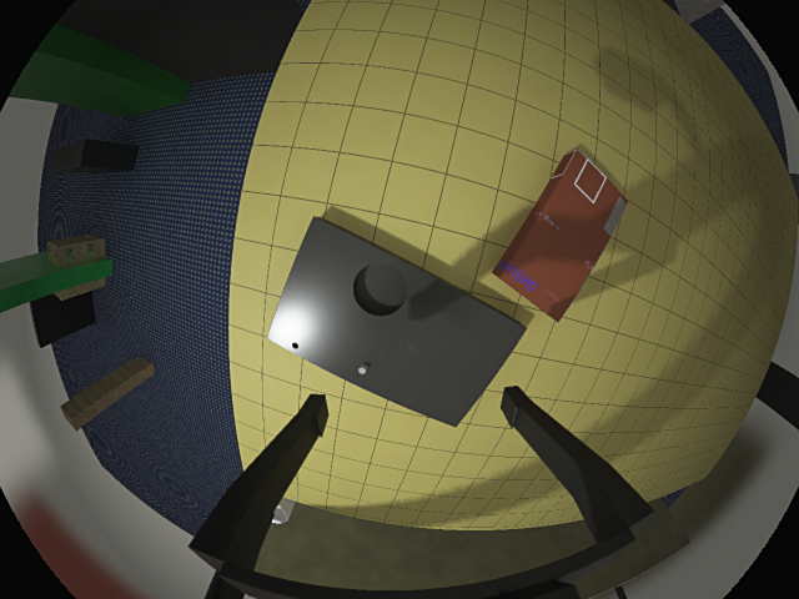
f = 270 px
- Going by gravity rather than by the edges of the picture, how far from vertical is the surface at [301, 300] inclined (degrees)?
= 90
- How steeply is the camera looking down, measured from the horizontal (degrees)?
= 75
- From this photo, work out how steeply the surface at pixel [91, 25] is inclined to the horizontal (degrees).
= 90
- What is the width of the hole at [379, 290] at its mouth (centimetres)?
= 4.2
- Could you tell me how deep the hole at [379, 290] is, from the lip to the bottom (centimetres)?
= 1.3
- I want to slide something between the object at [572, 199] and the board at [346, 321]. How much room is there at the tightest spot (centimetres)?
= 2.0
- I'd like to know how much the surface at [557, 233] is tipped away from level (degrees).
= 0
